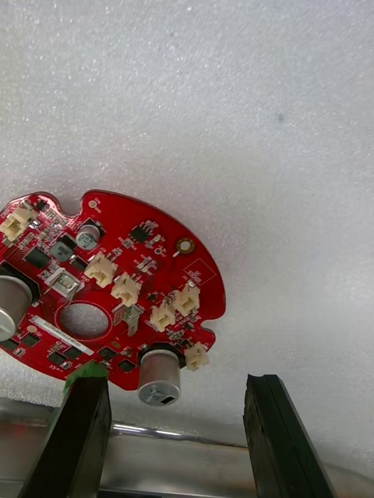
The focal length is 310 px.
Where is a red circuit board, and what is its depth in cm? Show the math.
Position in the image: (159, 265)
Endpoints: (39, 290), (224, 290)
Size in pixels = 224 - 39 = 185 px
True size: about 6.5 cm
Depth = focal length * true size / size in pixels = 310 * 6.5 / 185 = 10.9 cm
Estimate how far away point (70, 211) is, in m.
0.105
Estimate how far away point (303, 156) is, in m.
0.110
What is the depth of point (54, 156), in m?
0.097
